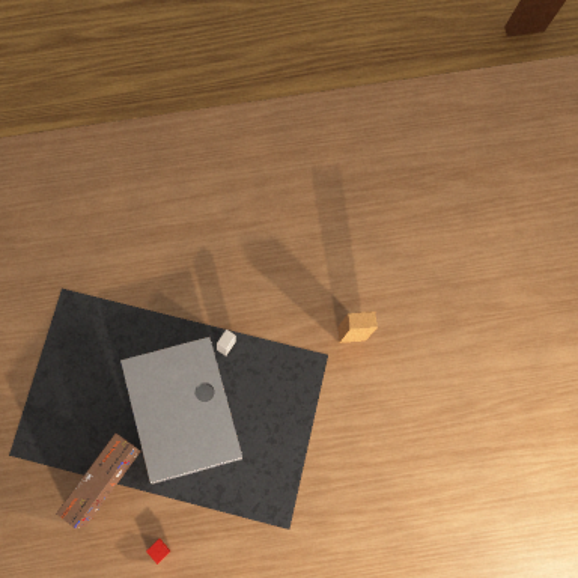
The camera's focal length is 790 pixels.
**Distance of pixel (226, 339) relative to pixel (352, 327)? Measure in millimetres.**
Around 179 millimeters

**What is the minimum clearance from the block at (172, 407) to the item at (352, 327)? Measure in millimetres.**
Around 188 millimeters

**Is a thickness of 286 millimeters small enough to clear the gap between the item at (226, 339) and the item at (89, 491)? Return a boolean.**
False

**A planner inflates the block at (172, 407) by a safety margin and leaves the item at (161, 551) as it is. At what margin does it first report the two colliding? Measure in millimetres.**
Around 75 millimeters

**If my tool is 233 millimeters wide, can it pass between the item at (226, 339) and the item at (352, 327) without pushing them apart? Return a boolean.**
False

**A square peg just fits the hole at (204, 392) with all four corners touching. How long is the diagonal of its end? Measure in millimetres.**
Around 28 millimeters

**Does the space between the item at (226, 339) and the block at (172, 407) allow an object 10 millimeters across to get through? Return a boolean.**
False

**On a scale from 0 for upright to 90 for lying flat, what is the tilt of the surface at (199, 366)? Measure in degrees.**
Around 90°

